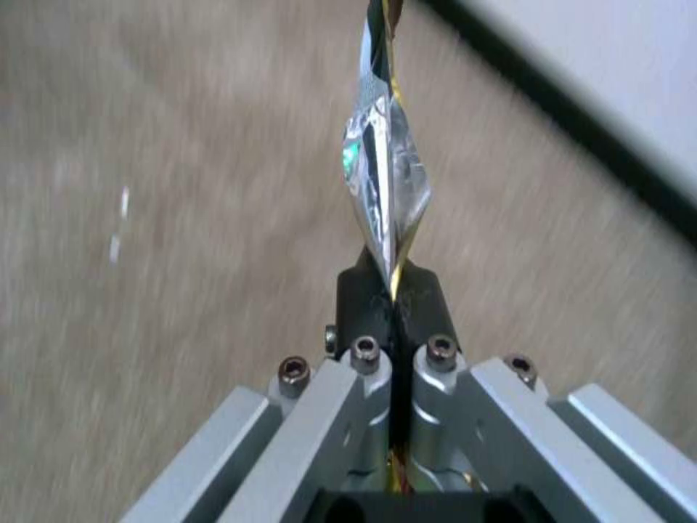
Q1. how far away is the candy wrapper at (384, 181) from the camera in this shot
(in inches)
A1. 4.7

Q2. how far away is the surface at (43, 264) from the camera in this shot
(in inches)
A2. 9.9

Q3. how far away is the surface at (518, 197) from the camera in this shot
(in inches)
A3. 17.6

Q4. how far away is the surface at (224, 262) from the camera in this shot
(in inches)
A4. 11.5

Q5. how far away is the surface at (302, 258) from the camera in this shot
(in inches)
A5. 12.4

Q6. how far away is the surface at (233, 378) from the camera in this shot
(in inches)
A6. 10.0

